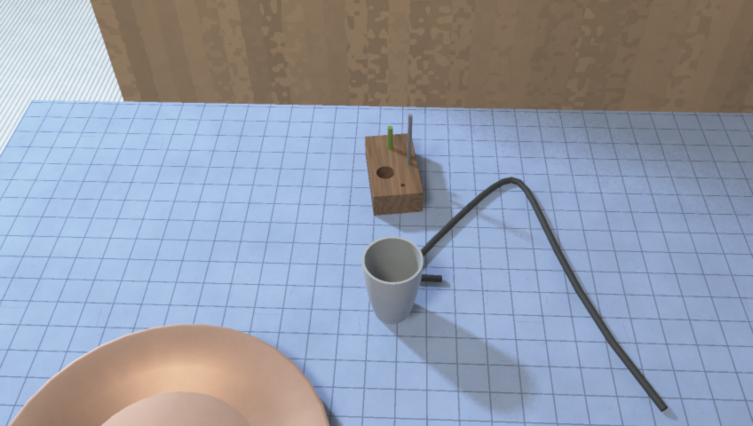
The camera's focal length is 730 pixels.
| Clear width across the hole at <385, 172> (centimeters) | 2 |
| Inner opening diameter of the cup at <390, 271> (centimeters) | 5 |
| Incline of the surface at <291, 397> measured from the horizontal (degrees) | 20 |
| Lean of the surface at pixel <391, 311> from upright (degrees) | 9 |
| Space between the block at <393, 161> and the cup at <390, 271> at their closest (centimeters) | 9 |
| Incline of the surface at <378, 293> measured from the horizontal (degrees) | 86 |
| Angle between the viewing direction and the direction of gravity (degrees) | 43 |
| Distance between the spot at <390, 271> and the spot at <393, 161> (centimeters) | 15 |
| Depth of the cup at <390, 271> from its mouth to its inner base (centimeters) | 7 |
